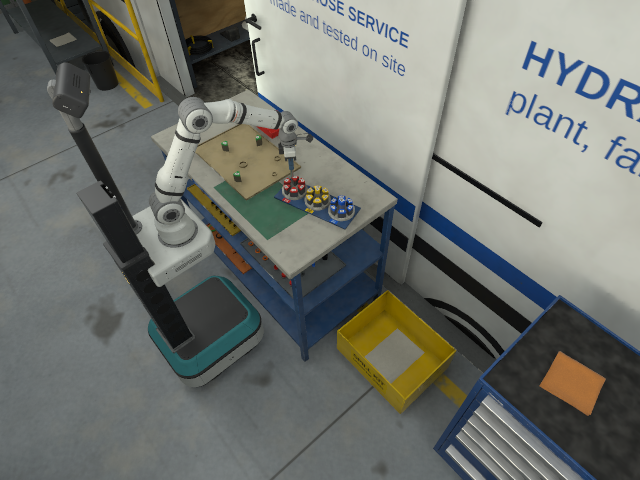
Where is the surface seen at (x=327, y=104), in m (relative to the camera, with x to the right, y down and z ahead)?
(0.039, -0.696, 2.330)

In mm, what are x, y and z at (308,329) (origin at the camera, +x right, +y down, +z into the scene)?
(-62, 484, 2455)

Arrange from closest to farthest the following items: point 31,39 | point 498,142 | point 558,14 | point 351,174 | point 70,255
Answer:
1. point 558,14
2. point 498,142
3. point 351,174
4. point 70,255
5. point 31,39

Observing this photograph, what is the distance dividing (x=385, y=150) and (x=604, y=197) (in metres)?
0.962

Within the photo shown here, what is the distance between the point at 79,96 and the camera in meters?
1.352

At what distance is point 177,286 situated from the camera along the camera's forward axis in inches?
110.80

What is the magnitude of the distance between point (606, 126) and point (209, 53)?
3.566 meters

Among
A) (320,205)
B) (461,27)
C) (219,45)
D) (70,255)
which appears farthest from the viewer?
(219,45)

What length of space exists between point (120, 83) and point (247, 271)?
2.663 m

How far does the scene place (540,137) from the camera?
5.069 ft

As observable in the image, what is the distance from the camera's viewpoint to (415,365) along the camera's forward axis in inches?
96.54

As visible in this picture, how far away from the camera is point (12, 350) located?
2.573 m

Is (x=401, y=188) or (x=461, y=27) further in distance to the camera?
(x=401, y=188)

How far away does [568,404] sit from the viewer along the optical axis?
1373mm

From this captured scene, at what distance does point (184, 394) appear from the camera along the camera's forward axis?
239.2 centimetres

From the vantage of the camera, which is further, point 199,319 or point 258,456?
point 199,319

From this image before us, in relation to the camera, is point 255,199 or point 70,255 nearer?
point 255,199

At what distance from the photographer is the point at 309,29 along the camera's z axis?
6.945 feet

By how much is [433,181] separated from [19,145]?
11.218 ft

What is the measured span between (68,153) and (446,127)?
309.4 centimetres

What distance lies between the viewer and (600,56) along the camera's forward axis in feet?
4.153

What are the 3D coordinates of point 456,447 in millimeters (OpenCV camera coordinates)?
(559, 850, 1858)

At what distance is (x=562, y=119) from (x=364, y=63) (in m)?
0.855
